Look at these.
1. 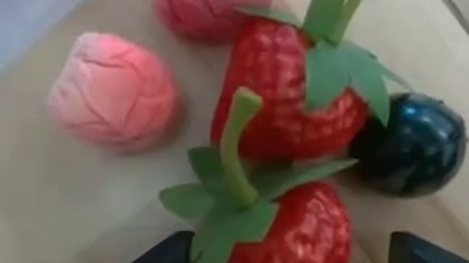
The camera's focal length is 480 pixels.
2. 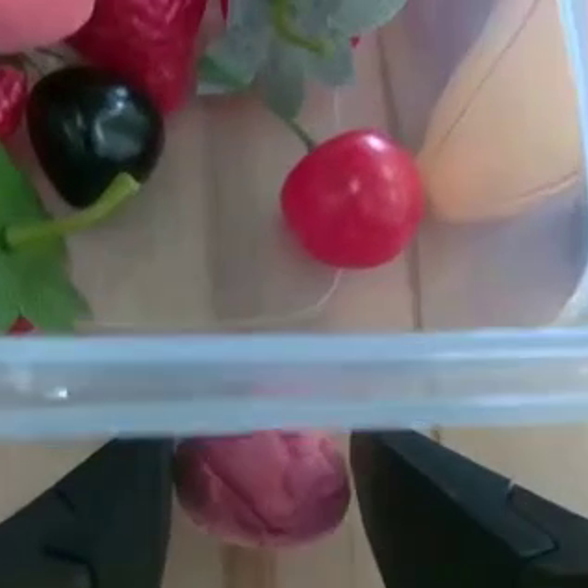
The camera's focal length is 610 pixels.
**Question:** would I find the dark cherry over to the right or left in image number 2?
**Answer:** Left

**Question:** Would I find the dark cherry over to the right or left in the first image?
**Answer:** Right

